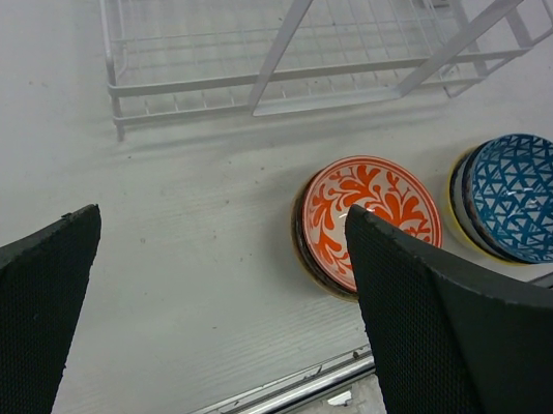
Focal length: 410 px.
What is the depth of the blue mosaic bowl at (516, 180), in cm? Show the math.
Actual size: about 11.5 cm
Opposite edges: (515, 135), (515, 259)
Size in pixels = 259 - 135 = 124 px
Depth = focal length * actual size / size in pixels = 410 * 11.5 / 124 = 38.0 cm
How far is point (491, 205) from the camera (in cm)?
40.5
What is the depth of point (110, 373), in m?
0.328
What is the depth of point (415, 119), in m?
0.465
